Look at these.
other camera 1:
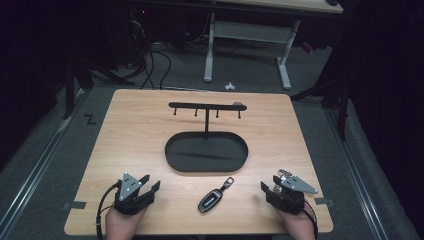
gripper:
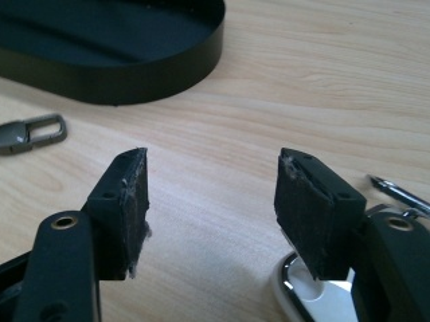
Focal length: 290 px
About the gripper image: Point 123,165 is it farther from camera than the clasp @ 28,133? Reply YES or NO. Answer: NO.
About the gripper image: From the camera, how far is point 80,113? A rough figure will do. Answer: It's 18 centimetres away.
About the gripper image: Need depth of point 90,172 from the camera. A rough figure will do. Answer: The depth is 15 centimetres.
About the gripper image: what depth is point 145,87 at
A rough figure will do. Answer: Estimated at 18 centimetres.
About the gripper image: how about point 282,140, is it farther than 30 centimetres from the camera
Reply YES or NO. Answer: NO.
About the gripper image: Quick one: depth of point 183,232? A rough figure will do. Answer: Maybe 14 centimetres.
